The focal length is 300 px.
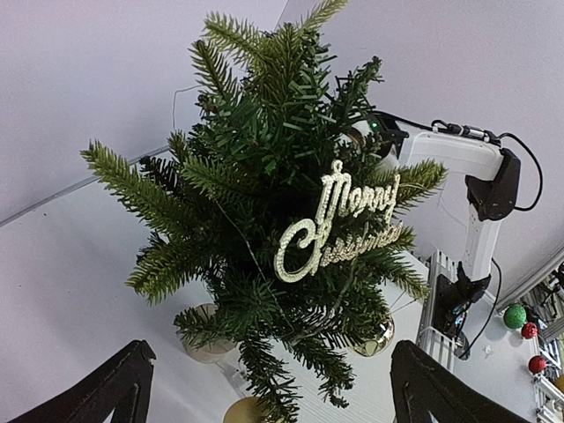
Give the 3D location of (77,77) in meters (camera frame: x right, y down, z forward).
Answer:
(-0.301, -0.200, 0.365)

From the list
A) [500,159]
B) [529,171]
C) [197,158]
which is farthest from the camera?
[529,171]

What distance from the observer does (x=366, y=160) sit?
176mm

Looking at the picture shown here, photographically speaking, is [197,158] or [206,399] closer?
[197,158]

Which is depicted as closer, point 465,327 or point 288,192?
point 288,192

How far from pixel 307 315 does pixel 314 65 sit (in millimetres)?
159

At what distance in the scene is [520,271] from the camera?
682 mm

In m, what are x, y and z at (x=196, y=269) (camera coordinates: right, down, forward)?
(-0.048, 0.039, 0.182)

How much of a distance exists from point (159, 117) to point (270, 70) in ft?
1.777

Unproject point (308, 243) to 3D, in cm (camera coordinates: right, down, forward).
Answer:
(1.7, 1.8, 14.8)

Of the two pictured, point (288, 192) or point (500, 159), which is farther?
point (500, 159)

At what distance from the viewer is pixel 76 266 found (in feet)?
1.259

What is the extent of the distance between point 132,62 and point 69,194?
26.4 centimetres

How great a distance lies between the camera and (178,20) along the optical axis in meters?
0.458

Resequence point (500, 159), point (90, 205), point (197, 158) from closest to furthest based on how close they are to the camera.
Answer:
point (197, 158) → point (500, 159) → point (90, 205)

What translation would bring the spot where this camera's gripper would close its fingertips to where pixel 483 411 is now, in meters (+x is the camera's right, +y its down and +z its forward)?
(0.050, -0.004, -0.046)

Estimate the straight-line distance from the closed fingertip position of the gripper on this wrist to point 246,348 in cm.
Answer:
15.7

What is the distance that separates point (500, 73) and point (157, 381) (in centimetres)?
89.9

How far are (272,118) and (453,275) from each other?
83.8cm

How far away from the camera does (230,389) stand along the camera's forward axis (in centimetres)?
35.5

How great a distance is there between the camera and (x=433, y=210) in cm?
75.9

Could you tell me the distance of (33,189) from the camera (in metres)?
0.409

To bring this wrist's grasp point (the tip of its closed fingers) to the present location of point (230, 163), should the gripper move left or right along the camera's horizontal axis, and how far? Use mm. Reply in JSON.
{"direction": "left", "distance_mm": 21}

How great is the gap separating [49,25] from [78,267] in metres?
0.351

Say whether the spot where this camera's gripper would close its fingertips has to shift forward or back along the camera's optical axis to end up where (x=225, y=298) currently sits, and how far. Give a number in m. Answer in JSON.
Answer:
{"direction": "forward", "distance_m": 0.083}

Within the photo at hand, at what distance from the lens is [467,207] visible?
2.335 ft

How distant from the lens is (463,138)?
1.207 feet
